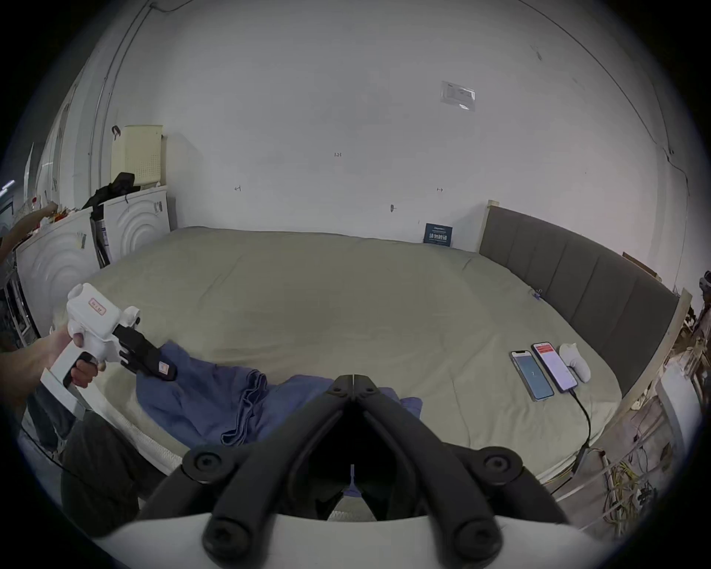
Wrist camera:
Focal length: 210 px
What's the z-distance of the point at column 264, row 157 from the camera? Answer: Approx. 103.1 centimetres
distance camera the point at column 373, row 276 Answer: Approx. 68.1 centimetres
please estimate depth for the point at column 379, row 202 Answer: Approx. 114.0 centimetres
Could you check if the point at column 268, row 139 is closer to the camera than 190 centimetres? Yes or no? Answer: Yes
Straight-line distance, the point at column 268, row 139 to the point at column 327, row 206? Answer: Approx. 56.4 centimetres
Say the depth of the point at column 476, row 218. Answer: Approx. 114.1 centimetres
